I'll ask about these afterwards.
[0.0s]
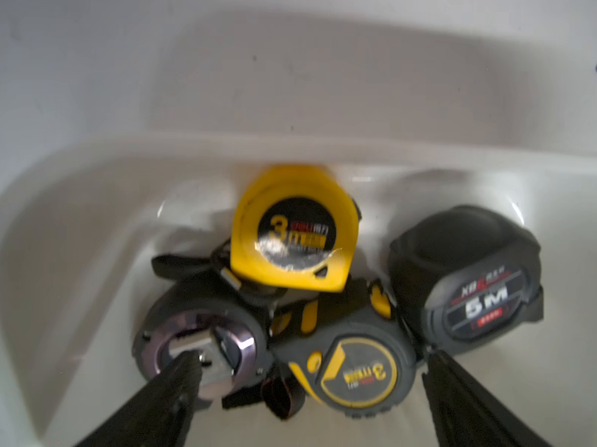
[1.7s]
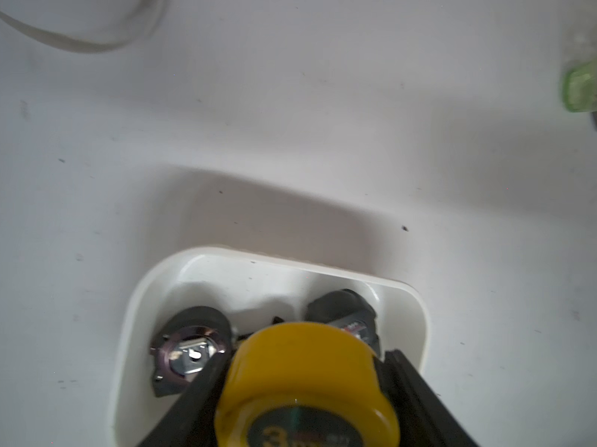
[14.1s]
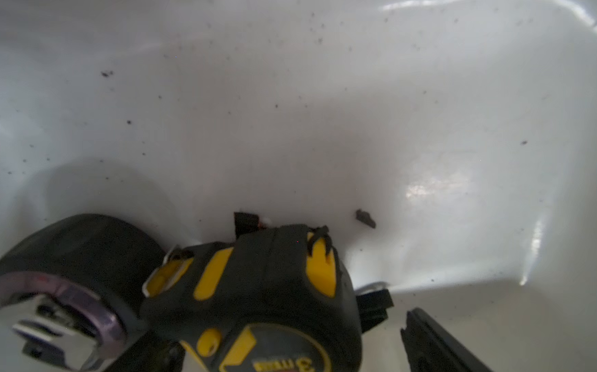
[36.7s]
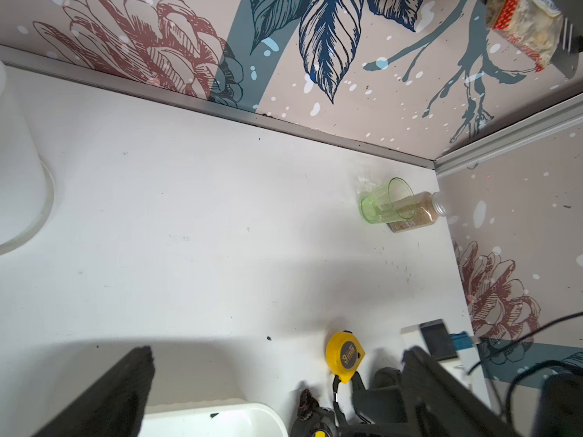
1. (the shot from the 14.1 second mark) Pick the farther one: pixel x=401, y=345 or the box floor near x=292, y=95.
pixel x=401, y=345
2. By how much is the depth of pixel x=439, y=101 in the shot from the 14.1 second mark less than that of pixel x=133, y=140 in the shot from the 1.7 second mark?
14.1 cm
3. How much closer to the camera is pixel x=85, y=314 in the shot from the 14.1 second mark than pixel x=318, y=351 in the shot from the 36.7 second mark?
33.4 cm
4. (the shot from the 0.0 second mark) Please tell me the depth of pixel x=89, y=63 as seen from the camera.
around 11.3 cm
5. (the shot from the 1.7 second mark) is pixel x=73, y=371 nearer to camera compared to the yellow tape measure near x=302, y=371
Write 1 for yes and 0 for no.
0
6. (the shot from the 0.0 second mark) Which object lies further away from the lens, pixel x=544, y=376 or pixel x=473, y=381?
pixel x=544, y=376
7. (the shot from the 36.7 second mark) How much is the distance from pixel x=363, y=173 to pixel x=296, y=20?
around 31.5 cm
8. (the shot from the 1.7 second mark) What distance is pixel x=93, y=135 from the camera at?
around 20.6 cm
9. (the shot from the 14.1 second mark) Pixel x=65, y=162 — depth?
around 9.0 cm
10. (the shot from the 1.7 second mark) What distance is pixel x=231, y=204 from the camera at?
around 23.8 cm
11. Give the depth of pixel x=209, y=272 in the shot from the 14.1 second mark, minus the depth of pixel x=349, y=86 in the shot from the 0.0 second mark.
-4.3 cm
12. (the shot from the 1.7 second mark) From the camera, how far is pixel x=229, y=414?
around 7.2 cm
